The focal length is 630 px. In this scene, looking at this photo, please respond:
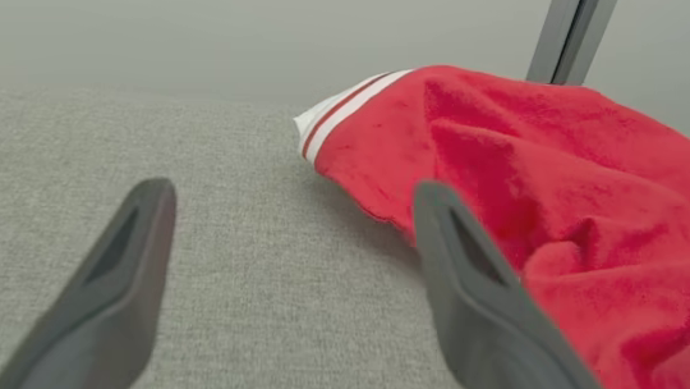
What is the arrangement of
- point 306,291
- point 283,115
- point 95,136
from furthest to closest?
point 283,115
point 95,136
point 306,291

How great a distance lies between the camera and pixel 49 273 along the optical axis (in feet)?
0.734

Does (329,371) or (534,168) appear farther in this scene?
(534,168)

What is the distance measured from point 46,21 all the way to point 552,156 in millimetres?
568

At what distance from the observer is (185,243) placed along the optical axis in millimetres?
248

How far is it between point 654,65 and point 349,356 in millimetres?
608

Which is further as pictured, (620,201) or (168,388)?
(620,201)

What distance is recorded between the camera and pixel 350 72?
2.193 feet

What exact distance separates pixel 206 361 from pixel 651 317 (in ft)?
0.455

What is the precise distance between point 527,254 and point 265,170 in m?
0.128

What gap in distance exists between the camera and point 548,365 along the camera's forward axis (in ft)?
0.237

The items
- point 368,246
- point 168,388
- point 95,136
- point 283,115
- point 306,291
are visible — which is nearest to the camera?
point 168,388

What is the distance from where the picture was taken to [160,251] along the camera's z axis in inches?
3.57

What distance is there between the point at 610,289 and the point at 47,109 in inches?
11.67

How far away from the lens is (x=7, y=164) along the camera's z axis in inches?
11.13

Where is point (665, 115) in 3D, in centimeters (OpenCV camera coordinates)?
(36.2, -9.0, 71.8)

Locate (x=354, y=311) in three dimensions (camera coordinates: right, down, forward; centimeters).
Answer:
(0.3, 4.2, 22.9)

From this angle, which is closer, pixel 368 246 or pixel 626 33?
pixel 368 246

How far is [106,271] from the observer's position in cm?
8.4

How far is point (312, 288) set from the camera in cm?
23.6

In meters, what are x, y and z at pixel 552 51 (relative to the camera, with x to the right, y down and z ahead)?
(0.221, -0.153, 0.670)

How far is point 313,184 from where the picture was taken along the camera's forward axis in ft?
0.972

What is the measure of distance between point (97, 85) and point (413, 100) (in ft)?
1.661
